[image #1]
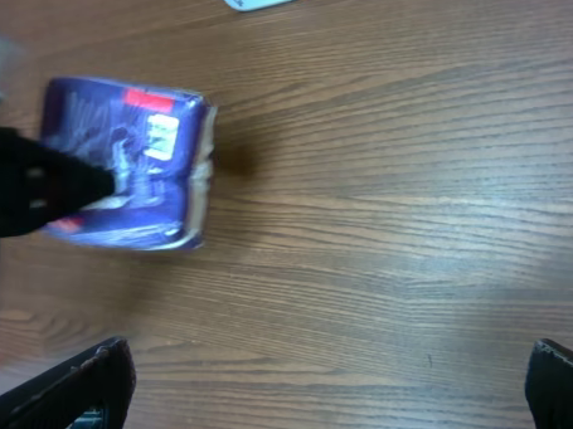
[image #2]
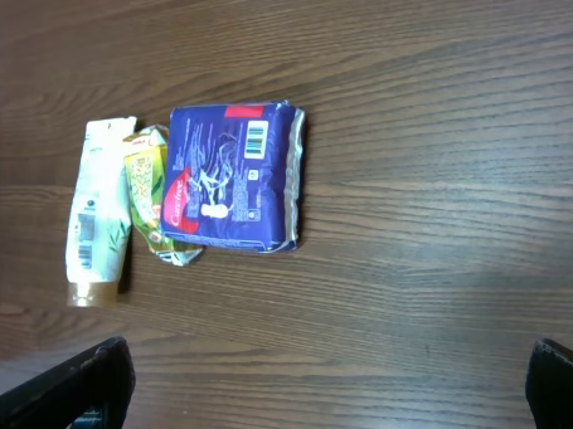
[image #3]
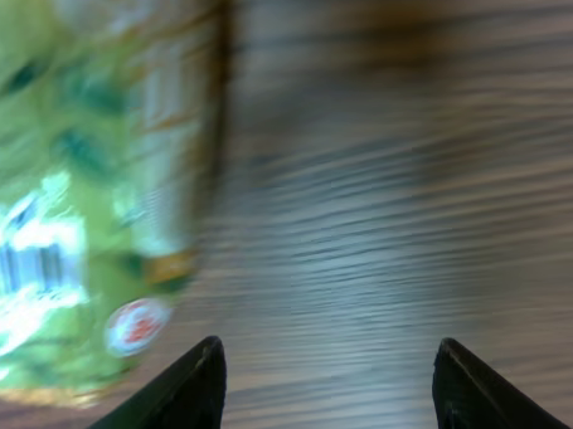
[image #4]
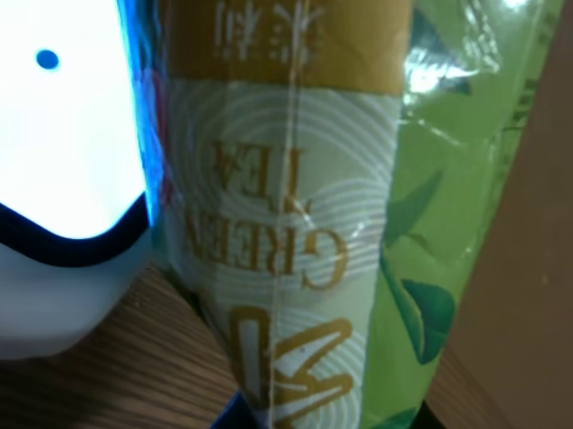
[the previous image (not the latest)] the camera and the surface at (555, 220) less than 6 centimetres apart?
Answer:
No
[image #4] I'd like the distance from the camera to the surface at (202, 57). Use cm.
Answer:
Somewhere near 5.2 centimetres.
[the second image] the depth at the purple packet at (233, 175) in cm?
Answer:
It's 36.1 centimetres away.
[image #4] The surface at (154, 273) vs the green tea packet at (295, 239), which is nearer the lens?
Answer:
I'd say the green tea packet at (295, 239).
